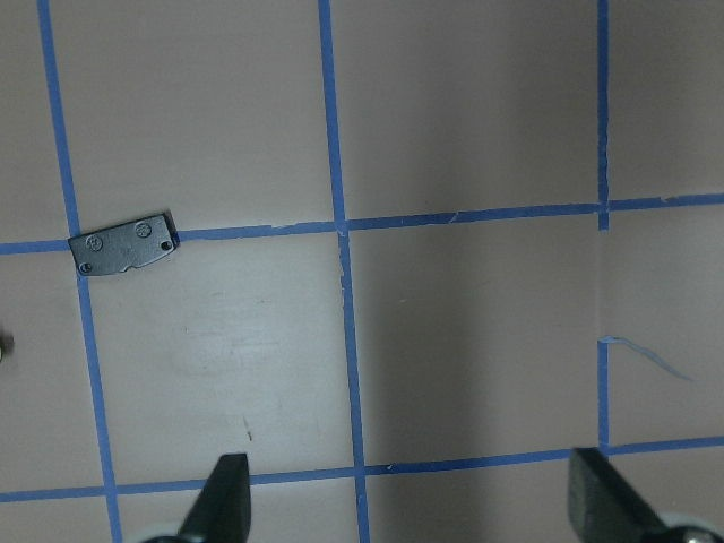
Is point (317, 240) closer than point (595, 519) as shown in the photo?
No

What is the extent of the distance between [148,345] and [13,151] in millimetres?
208

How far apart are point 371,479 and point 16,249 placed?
0.393 m

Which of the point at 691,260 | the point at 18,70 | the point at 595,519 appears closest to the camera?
the point at 595,519

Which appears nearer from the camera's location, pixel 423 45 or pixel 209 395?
pixel 423 45

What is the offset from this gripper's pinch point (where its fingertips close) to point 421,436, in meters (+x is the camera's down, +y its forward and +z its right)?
(0.100, 0.348, 0.042)

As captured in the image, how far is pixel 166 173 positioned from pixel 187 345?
0.158 meters

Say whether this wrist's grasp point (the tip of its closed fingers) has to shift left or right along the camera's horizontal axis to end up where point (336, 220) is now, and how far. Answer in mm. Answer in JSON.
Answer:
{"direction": "left", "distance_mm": 38}

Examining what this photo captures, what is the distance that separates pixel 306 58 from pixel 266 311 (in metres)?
0.229

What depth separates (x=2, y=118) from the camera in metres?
0.456

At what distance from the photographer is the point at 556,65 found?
466 millimetres

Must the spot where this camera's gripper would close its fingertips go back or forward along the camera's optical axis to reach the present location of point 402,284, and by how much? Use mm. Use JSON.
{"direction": "forward", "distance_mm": 328}

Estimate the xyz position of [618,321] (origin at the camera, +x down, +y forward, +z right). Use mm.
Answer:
(46, 500, 241)

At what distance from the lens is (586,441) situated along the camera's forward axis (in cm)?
51.5

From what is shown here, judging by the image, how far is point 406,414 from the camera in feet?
1.657

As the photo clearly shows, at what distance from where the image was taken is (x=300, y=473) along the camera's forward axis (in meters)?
0.510

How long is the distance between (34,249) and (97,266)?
0.062m

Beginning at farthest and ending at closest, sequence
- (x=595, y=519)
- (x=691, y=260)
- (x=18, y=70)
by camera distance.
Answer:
(x=691, y=260) > (x=18, y=70) > (x=595, y=519)

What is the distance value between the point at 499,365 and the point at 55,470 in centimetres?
43.6

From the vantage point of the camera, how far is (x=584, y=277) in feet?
1.617

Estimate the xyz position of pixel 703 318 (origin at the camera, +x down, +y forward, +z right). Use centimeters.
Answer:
(4.3, 50.2, 32.4)

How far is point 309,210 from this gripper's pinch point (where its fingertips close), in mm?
342

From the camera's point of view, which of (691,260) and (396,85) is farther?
(691,260)

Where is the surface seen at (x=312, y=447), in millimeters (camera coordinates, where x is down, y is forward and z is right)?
(168, 507, -50)

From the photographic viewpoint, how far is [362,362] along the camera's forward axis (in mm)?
497

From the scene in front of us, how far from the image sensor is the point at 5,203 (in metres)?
0.466

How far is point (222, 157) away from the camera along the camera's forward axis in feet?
1.533
